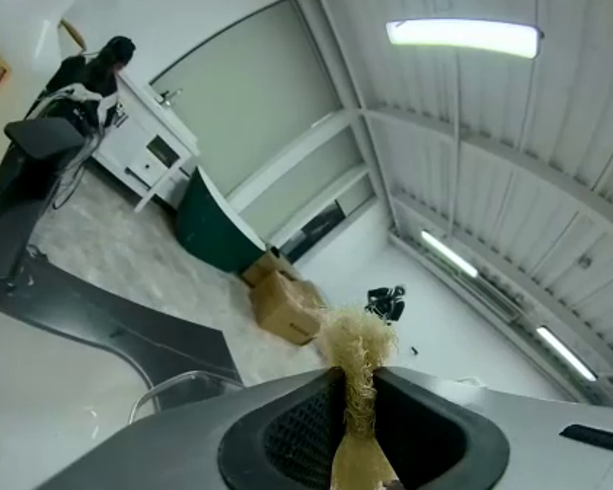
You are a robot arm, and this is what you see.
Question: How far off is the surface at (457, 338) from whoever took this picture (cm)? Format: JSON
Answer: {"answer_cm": 333}

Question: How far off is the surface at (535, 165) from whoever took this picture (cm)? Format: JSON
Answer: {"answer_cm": 117}

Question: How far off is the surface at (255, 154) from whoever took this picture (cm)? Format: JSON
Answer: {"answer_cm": 277}

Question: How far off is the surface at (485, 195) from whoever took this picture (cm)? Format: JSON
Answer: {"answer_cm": 203}

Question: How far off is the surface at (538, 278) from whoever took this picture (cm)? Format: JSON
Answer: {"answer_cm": 189}

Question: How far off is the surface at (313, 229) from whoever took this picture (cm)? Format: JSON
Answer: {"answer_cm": 404}

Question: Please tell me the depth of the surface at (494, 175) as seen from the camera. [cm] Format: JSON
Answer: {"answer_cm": 175}

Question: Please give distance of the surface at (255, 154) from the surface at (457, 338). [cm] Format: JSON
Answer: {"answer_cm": 458}

